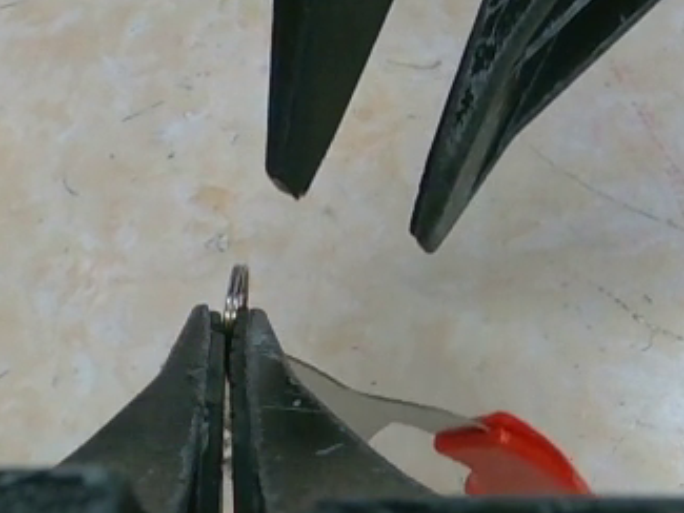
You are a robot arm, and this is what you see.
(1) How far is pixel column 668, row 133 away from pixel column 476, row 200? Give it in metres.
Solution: About 0.076 metres, straight-line.
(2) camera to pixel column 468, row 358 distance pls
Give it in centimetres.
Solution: Pixel column 468, row 358 sits about 31.2 centimetres away.
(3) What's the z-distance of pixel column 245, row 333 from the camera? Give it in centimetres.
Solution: Pixel column 245, row 333 sits about 13.0 centimetres away.
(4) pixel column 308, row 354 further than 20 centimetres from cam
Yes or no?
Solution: yes
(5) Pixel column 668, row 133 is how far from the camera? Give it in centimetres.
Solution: About 33.5 centimetres.
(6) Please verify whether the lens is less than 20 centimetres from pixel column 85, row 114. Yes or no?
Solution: no
